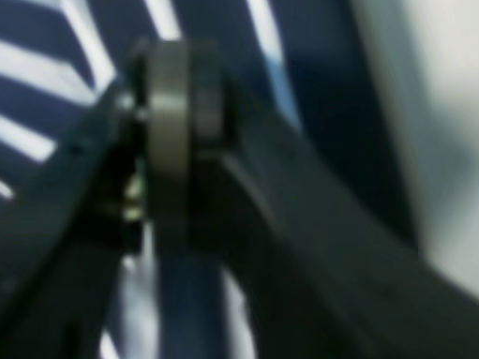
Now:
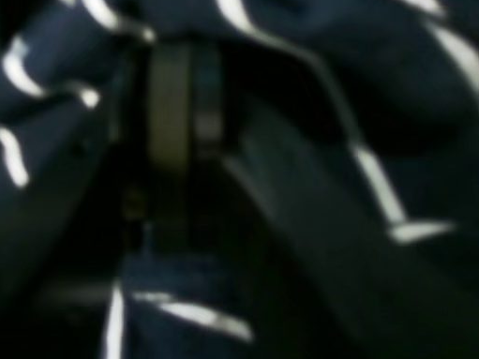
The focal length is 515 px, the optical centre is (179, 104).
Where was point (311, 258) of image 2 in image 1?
on the gripper
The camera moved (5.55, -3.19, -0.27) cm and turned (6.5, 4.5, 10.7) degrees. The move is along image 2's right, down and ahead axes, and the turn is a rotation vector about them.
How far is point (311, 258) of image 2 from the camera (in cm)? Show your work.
Match in image 1: it moves with the camera, so can't triangulate
Depth ≈ 6.2 cm
